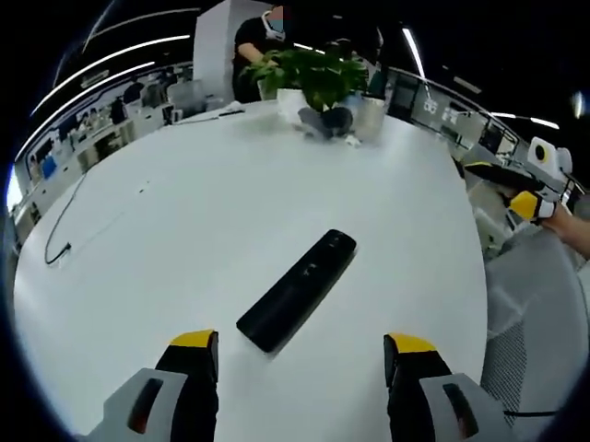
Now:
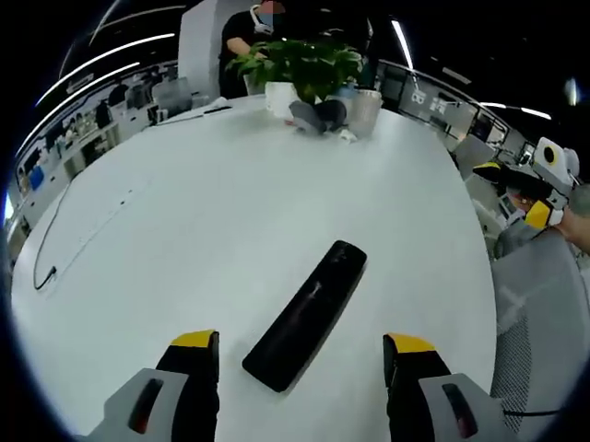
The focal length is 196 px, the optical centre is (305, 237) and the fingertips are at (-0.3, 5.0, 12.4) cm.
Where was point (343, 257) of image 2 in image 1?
[336, 243]
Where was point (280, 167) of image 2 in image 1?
[287, 167]
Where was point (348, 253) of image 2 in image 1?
[339, 240]
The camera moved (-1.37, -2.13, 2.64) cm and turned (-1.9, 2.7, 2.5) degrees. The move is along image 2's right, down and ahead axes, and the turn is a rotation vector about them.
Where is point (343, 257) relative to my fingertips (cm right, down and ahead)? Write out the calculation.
In image 1: (336, 243)
Lens distortion: small
Without the rotation = (336, 243) rotated by (1.9, -2.7, -2.5) degrees = (327, 235)
Shift in y = 235 − 257 = -22 px
Pixels from centre = 235 − 237 = -2 px
Depth = (focal length × move down − pixels from centre × move ahead) / shift = (196 × (-2.13) − (-2) × 2.64) / (-22) = (-417.48 − (-5.28)) / (-22) = -412.2 / (-22) = 18.7 cm
Right of the camera = (x − centre x) × depth / focal length = (343 − 305) × 18.7 / 196 = 3.6 cm
Down from the camera = (y − centre y) × depth / focal length = (257 − 237) × 18.7 / 196 = 1.9 cm
Offset = (right, down, depth) − fingertips = (3.6, 1.9, 18.7) − (-0.3, 5.0, 12.4) = (3.9, -3.1, 6.3) cm
Is that point where the fingertips would close? no
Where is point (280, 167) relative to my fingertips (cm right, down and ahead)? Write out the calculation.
In image 1: (287, 167)
Lens distortion: small
Without the rotation = (287, 167) rotated by (1.9, -2.7, -2.5) degrees = (274, 160)
Shift in y = 160 − 167 = -7 px, too small to triangulate
Estimated depth ≈ 31.3 cm
Right of the camera ≈ -4.1 cm
Down from the camera ≈ -11.8 cm
Offset = (right, down, depth) − fingertips = (-4.1, -11.8, 31.3) − (-0.3, 5.0, 12.4) = (-3.8, -16.8, 18.9) cm
Is that point where the fingertips would close? no
